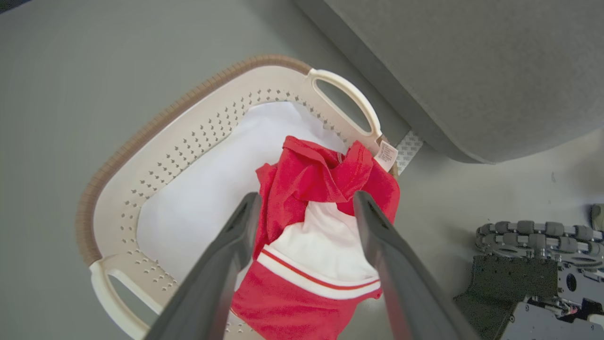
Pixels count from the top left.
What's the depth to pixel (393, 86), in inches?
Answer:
Depth: 15.2 inches.
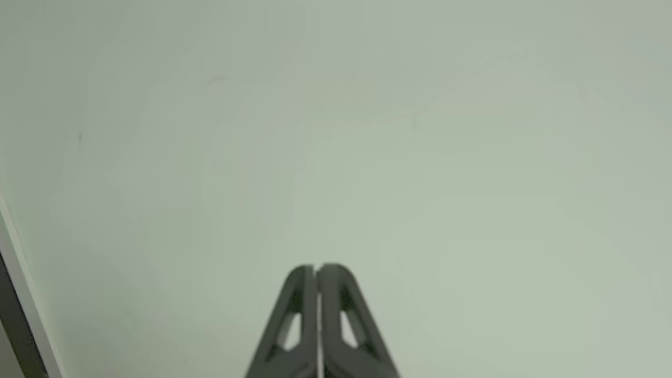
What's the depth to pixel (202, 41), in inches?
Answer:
Depth: 23.3 inches.
